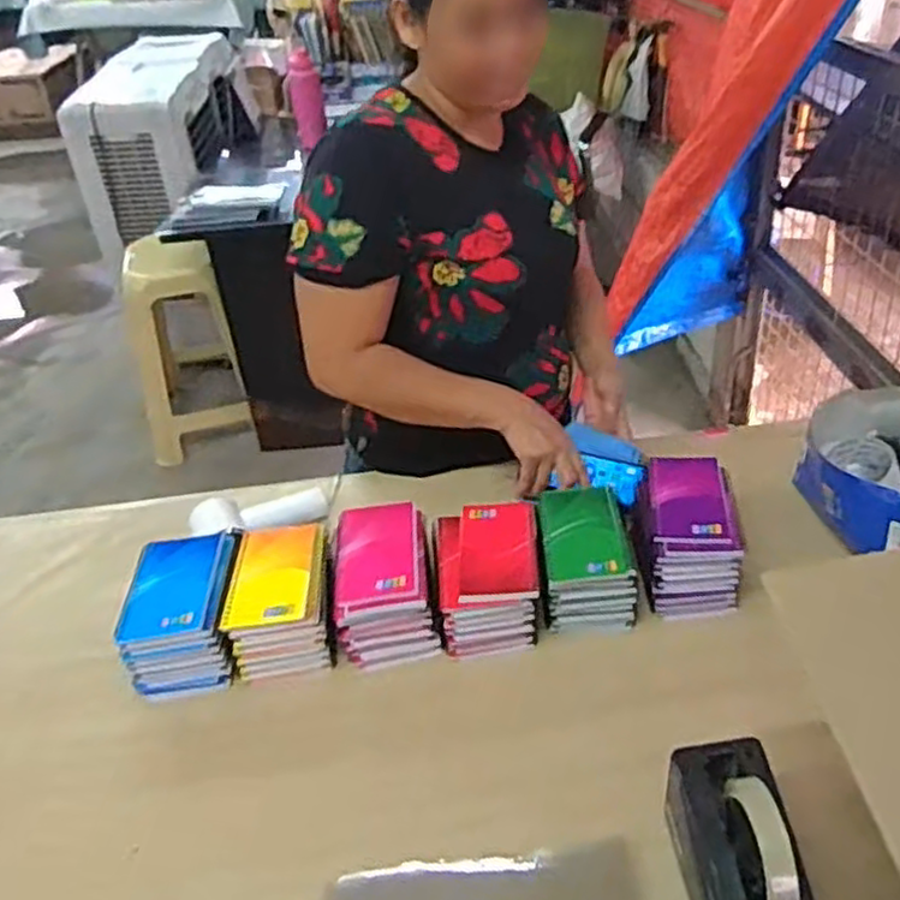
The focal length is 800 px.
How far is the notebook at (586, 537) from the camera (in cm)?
90.5
